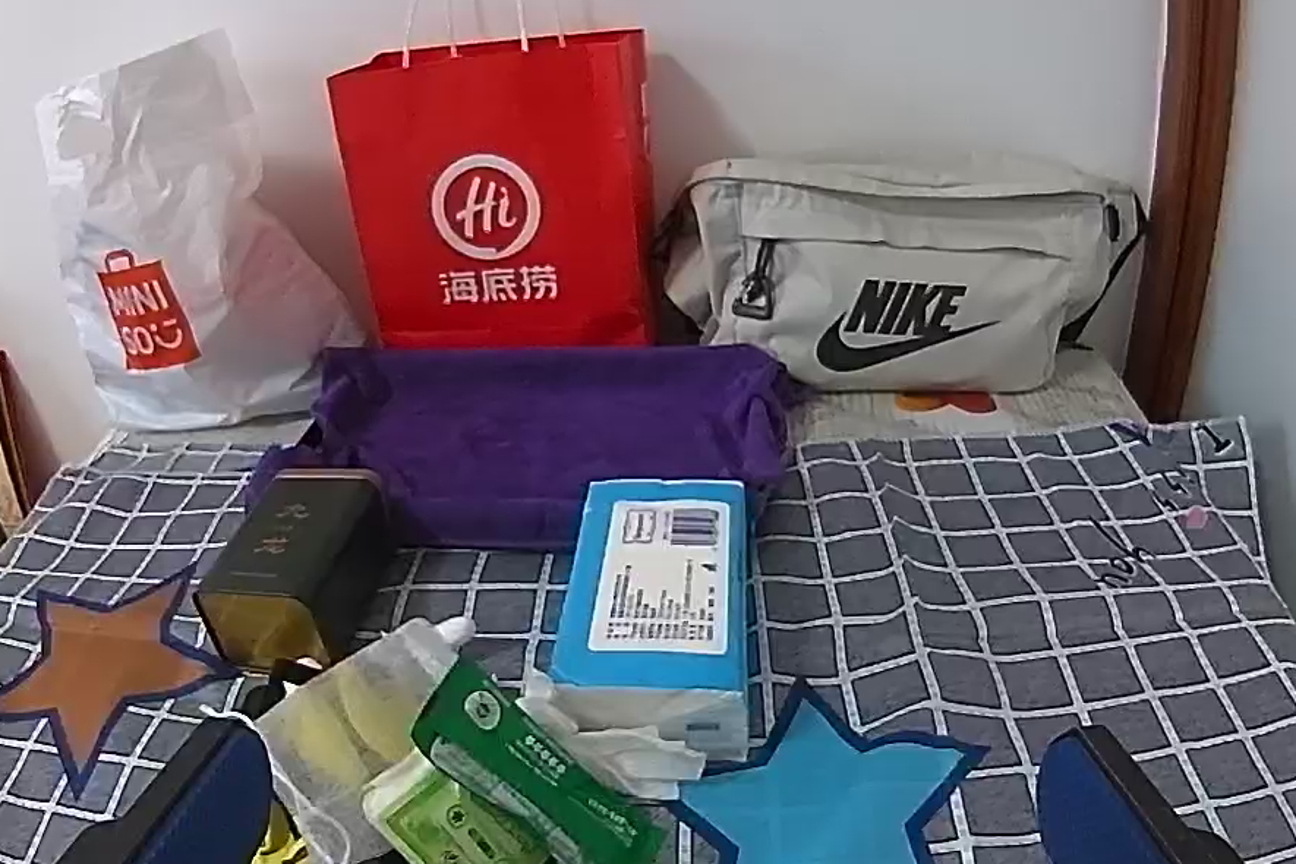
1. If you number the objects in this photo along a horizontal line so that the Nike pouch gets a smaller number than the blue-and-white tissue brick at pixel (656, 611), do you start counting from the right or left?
Right.
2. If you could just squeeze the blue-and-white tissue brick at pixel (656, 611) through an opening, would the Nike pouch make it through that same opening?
No.
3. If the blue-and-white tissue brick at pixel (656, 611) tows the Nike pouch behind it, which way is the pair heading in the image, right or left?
Left.
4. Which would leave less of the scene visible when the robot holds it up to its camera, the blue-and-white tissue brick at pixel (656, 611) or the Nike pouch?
The Nike pouch.
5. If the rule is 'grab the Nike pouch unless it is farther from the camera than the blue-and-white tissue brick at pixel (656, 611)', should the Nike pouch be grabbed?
No.
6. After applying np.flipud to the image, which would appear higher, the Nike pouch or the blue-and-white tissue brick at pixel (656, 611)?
The blue-and-white tissue brick.
